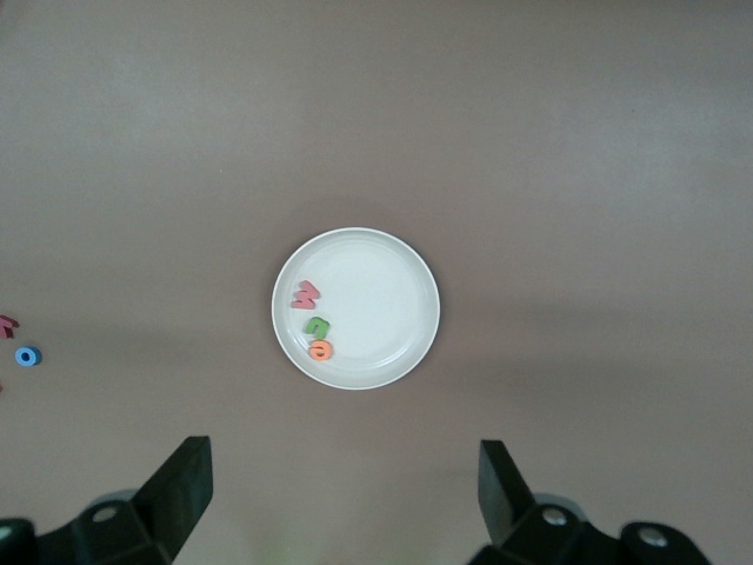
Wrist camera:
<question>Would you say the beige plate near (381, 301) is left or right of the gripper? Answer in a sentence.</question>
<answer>With respect to the fingers, the beige plate near (381, 301) is located on the right.</answer>
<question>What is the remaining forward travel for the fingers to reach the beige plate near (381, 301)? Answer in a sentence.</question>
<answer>Measured along the approach axis, the fingertips are short of the beige plate near (381, 301) by 396 mm.</answer>
